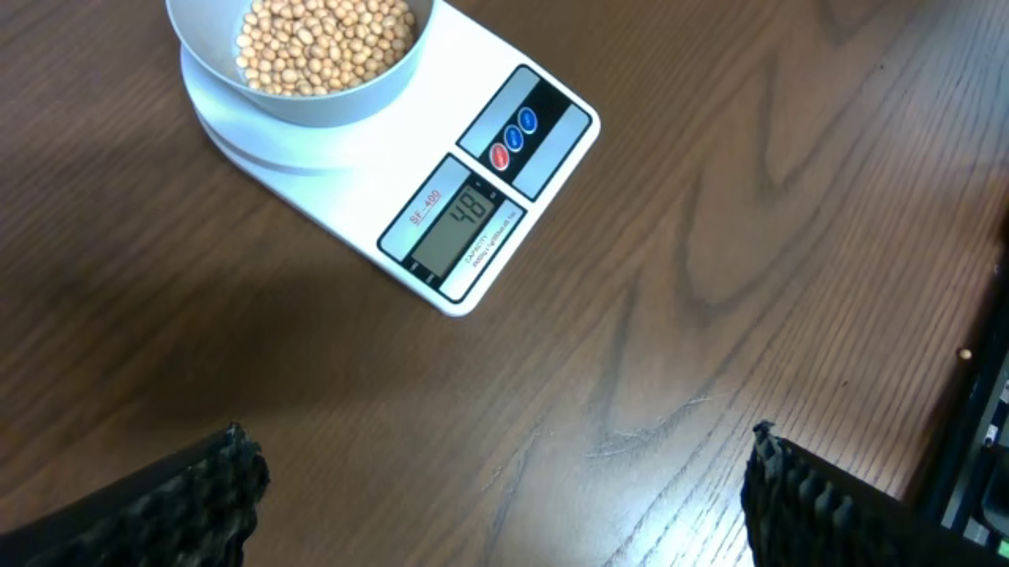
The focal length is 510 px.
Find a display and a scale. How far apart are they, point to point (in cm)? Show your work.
Display: at (467, 211), depth: about 28.2 cm
Scale: at (429, 181), depth: about 28.0 cm
Difference in the image plane: about 2.6 cm
Depth difference = 28.2 - 28.0 = 0.2 cm
Total distance = sqrt(difference in the image plane^2 + depth difference^2) = sqrt(2.6^2 + 0.2^2) = 2.6 cm
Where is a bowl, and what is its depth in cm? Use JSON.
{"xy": [344, 103], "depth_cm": 22.9}
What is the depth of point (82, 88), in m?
0.29
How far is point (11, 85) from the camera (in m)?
0.29
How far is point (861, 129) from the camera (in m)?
0.35
